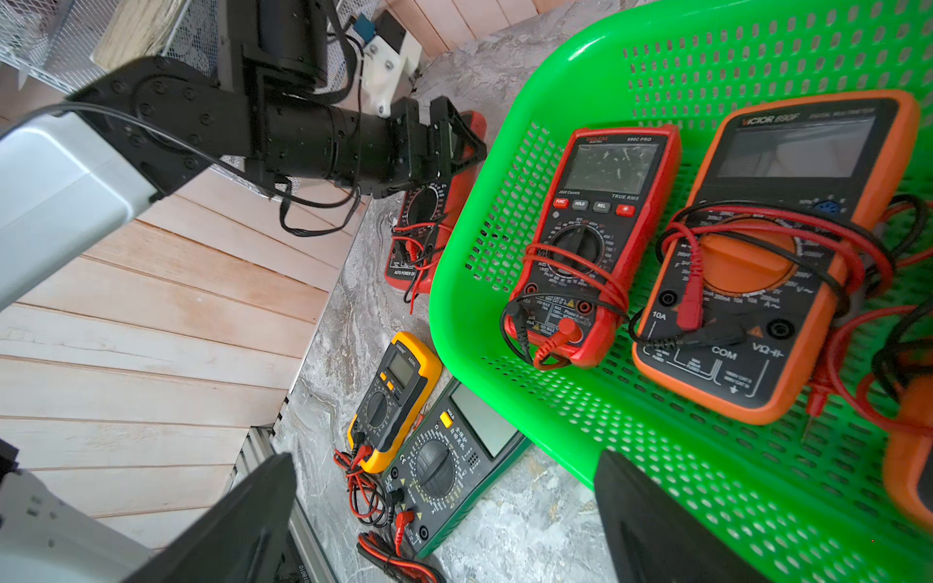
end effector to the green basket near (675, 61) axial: 0.202m
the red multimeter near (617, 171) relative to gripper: 0.123m right, then 0.052m up, then 0.188m forward
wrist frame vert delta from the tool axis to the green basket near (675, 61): 0.117m up
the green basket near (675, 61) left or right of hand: right
